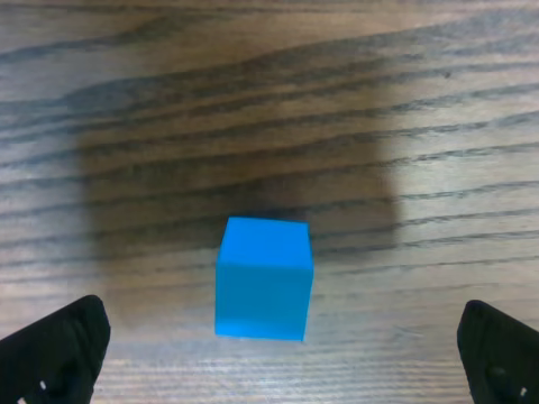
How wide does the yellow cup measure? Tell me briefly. I can't find the yellow cup in this picture.
Point to a blue cube, then give the depth in inches. (264, 279), 3.8 in
